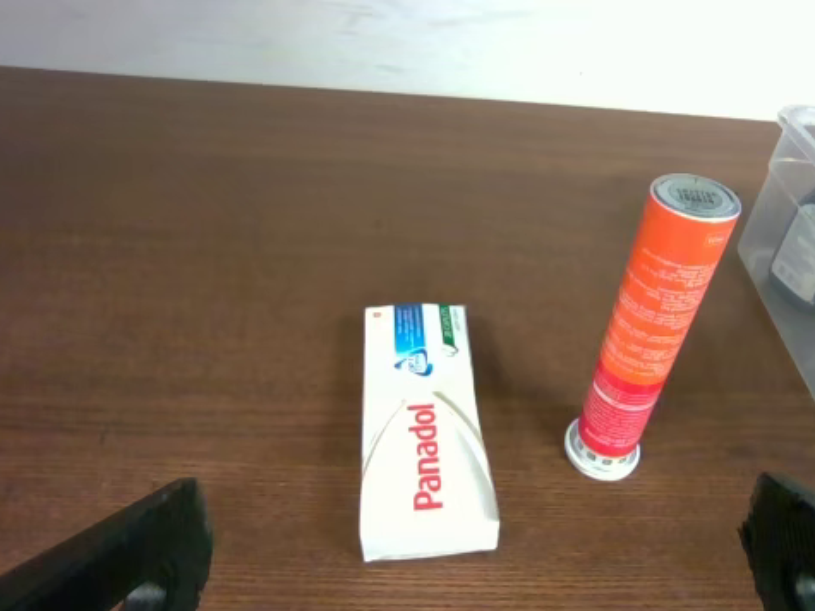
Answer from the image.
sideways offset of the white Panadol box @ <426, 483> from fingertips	21 mm left
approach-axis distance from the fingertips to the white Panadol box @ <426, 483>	90 mm
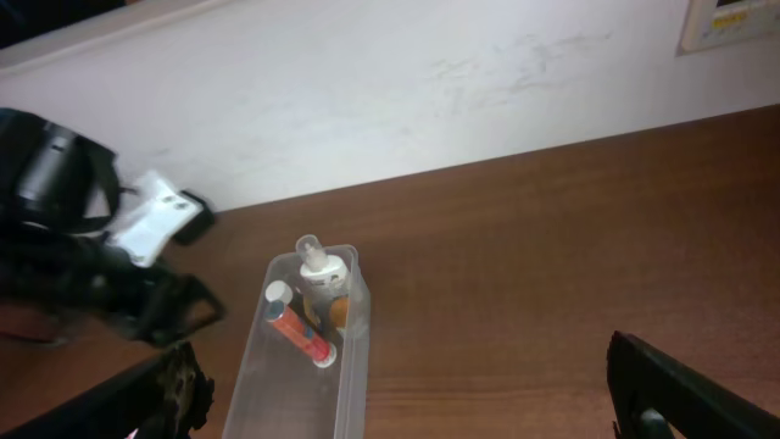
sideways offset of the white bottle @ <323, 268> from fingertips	86 mm left
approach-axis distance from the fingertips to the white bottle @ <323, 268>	379 mm
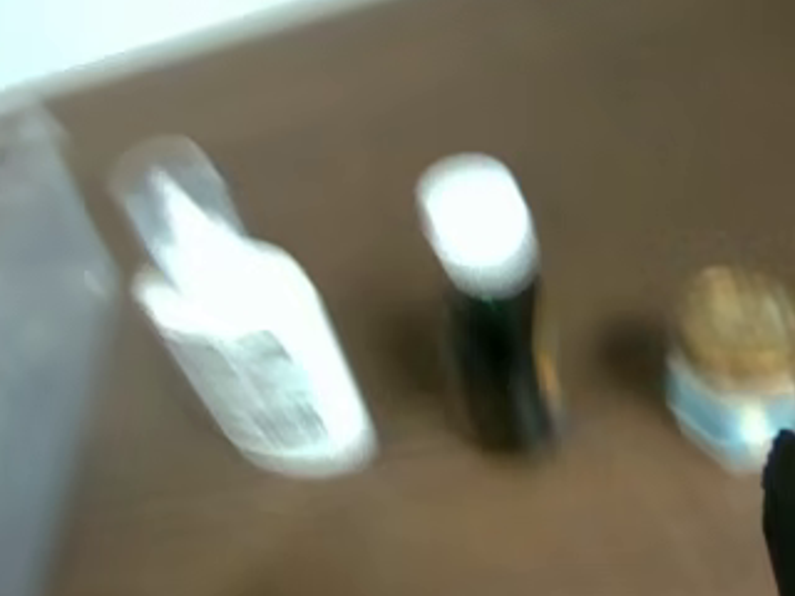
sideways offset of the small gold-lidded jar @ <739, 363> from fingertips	133 mm right
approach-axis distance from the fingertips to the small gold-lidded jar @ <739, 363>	139 mm
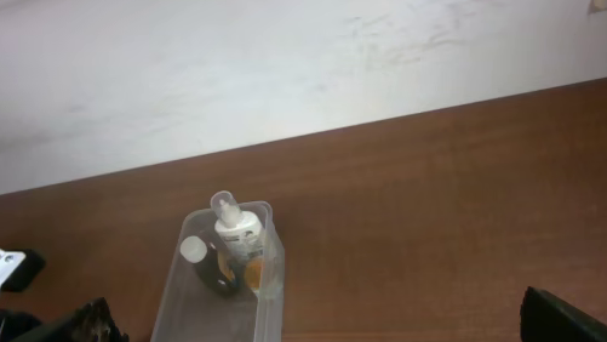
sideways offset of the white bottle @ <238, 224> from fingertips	86 mm left
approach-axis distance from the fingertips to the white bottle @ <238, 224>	378 mm
